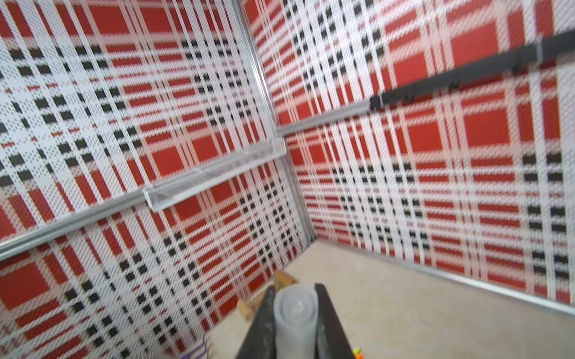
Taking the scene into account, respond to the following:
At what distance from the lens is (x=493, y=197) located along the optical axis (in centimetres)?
46.2

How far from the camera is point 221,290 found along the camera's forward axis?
777mm

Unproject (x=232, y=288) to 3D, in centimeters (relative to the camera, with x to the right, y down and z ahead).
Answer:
(-19.1, 35.1, 79.8)

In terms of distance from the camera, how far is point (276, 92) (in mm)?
828

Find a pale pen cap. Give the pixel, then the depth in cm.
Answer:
(296, 319), 7.2 cm

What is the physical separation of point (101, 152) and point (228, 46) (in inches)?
19.55

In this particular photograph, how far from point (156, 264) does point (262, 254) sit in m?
0.353

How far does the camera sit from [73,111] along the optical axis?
0.558 meters

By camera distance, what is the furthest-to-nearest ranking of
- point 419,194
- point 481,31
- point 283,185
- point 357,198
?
point 283,185 > point 357,198 > point 419,194 > point 481,31

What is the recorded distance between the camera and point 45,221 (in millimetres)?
535

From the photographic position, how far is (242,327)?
646mm

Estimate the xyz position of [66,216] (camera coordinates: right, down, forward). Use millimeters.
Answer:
(-521, 81, 553)

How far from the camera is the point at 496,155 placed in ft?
1.406

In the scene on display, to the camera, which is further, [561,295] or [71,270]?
[71,270]

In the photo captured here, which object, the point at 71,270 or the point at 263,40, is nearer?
the point at 71,270

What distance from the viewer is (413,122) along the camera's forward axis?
20.47 inches

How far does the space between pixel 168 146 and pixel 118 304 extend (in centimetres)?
41.4

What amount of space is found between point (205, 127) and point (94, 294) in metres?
0.502
